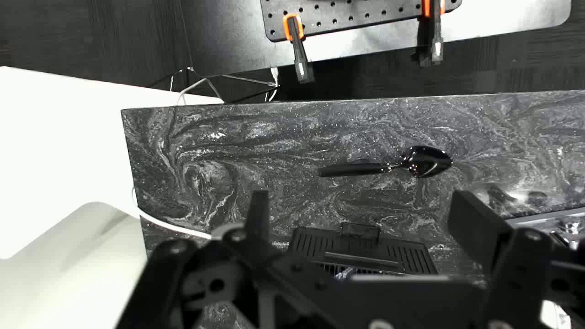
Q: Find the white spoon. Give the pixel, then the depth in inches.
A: white spoon not found
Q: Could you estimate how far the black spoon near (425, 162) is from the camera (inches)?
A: approximately 22.2 inches
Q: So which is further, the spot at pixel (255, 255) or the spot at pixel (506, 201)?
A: the spot at pixel (506, 201)
